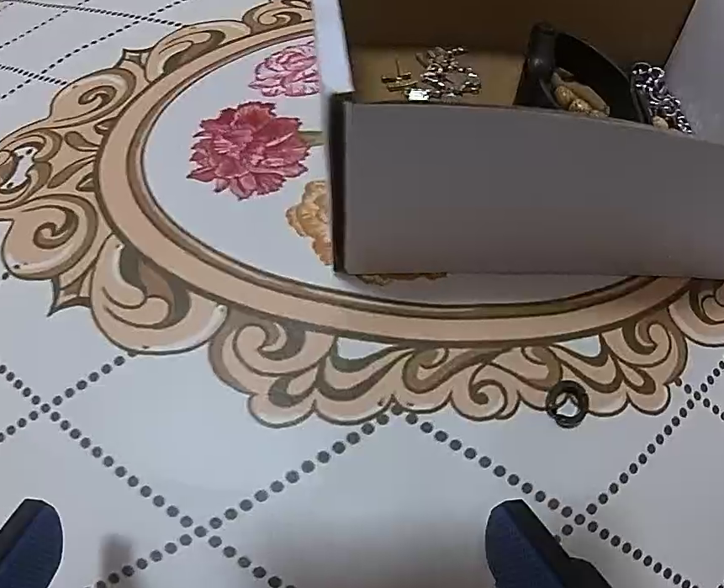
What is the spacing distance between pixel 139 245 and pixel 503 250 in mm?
115

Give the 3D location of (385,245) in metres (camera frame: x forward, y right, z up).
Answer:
(0.142, 0.007, 0.013)

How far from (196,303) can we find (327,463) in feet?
0.205

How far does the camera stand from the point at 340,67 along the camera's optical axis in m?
0.098

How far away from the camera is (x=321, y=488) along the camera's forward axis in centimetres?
12.9

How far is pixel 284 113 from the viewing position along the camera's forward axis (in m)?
0.189

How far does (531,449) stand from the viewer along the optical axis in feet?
0.446

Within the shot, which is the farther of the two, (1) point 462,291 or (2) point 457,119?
(1) point 462,291

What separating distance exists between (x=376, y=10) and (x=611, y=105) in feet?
0.333

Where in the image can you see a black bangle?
(552, 407)

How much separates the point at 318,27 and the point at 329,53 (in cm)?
1.1

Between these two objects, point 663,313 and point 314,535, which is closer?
point 314,535

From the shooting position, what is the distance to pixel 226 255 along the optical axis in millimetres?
159

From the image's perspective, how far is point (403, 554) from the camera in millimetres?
122

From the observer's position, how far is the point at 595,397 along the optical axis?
0.144 meters

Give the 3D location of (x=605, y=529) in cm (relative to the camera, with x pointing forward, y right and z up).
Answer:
(12.6, 7.3, -6.4)

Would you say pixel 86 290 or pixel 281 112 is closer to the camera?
pixel 86 290

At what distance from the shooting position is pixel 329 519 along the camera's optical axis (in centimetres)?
12.5
